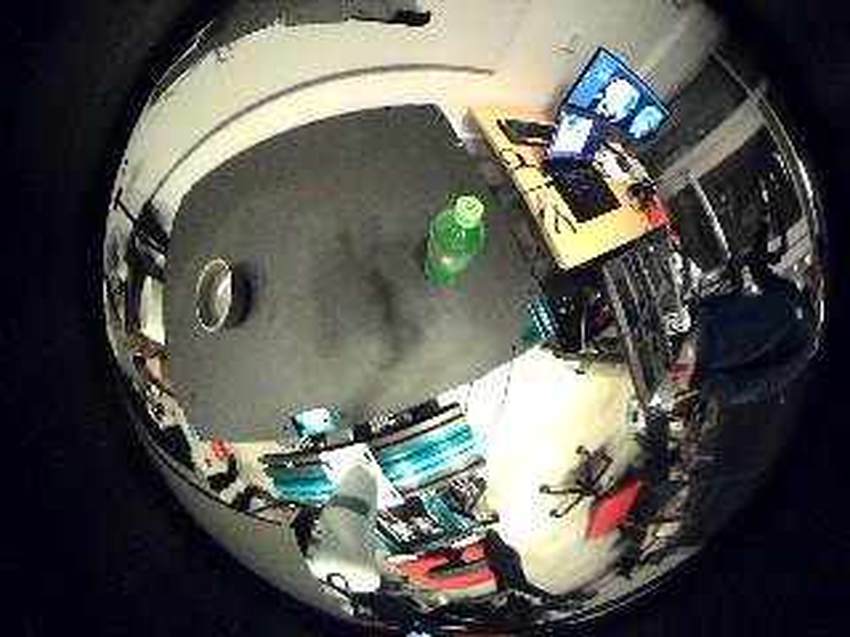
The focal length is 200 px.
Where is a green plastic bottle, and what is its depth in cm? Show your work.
Location: (455, 237)
Edges: (428, 240), (484, 240)
Apparent span = 484 - 428 = 56 px
Physical span: about 7.2 cm
Distance = focal length * physical span / apparent span = 200 * 7.2 / 56 = 25.7 cm
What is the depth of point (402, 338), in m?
0.359
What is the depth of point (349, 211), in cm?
42.5
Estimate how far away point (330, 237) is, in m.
0.394
